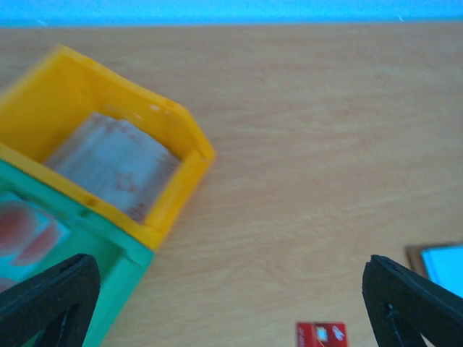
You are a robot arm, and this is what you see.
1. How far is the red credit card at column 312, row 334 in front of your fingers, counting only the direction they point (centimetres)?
11.1 cm.
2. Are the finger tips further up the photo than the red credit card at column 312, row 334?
Yes.
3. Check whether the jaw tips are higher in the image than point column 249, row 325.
Yes.
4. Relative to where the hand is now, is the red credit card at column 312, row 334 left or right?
Right.
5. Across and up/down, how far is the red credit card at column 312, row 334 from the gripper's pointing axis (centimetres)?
8.1 cm right / 19.6 cm down.
